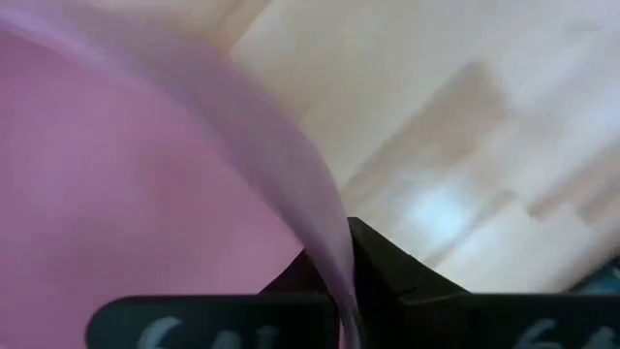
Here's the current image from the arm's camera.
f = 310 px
### What's the spatial distance between the surface at x=559, y=65 and the surface at x=282, y=106? Round it.
About 0.15 meters apart.

### Estimate how far from the lens the surface at x=204, y=238 is. Round it.
0.16 meters, roughly.

### How far off is the surface at x=282, y=106 from whoever took this picture? Round it.
Looks like 0.14 meters.

### The surface at x=146, y=175 is how far from the surface at x=396, y=205? Round it.
The distance is about 0.13 meters.

### Give the 3D distance separating the surface at x=41, y=53 and the surface at x=204, y=238. Round it.
0.10 meters

